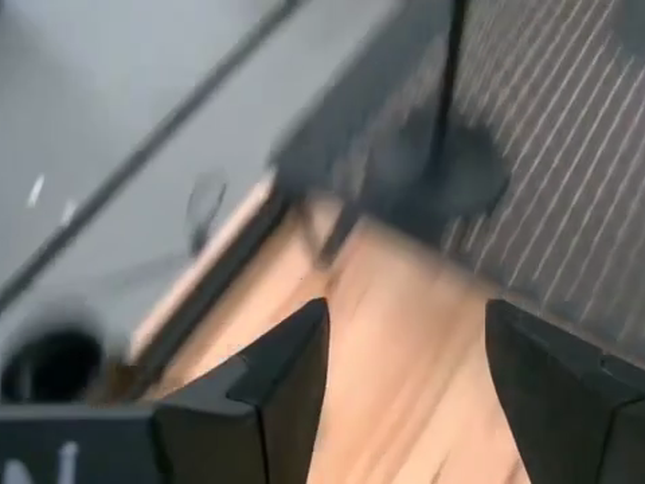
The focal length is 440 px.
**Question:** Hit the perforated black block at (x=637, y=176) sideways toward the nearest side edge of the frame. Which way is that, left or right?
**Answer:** right

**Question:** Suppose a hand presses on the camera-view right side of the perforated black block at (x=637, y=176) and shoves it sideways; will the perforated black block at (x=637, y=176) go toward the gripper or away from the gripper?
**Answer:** toward the gripper

